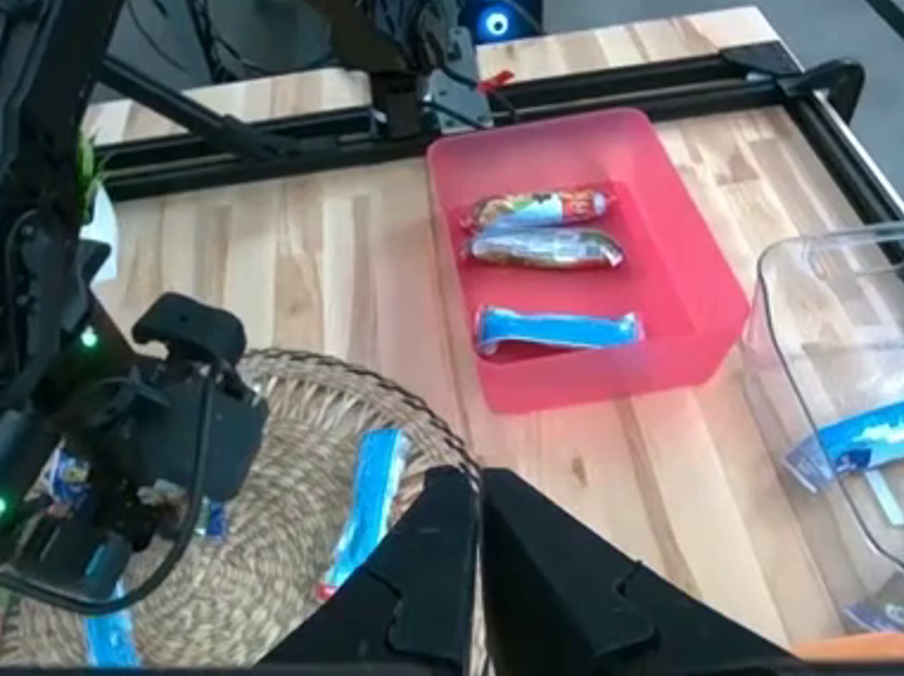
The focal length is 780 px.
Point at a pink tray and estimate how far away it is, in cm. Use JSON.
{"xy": [596, 148], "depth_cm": 67.6}
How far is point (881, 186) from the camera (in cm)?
63.5
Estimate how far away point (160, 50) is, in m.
1.78
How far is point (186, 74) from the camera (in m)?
1.77
